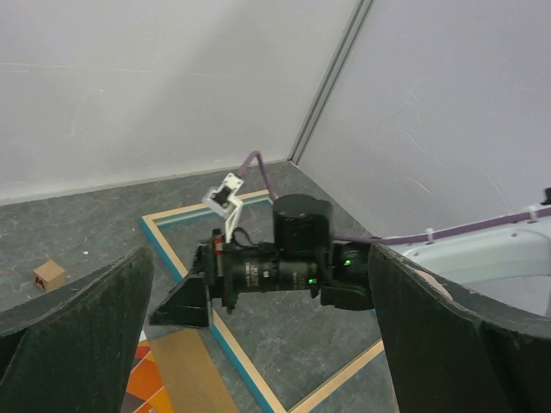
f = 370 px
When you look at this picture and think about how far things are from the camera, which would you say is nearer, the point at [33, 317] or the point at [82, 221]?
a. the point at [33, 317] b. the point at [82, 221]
a. the point at [33, 317]
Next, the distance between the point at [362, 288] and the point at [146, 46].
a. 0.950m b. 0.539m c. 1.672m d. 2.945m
b. 0.539m
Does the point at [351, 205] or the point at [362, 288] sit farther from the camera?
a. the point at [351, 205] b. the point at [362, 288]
a. the point at [351, 205]
